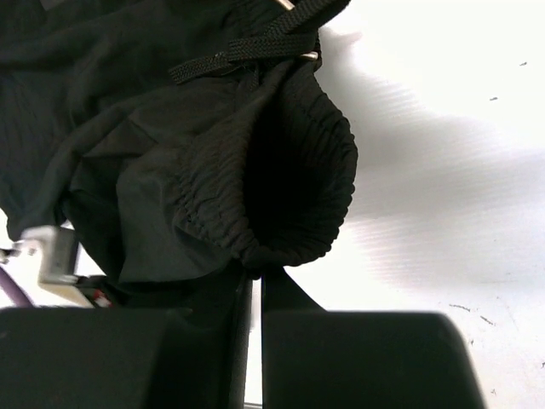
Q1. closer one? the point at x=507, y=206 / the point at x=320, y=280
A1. point at x=507, y=206

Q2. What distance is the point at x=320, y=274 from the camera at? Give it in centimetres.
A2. 30.4

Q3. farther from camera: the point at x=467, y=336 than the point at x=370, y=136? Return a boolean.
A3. true

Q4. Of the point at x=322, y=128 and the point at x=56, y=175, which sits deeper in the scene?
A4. point at x=56, y=175

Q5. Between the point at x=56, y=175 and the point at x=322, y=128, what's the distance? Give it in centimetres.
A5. 28.5

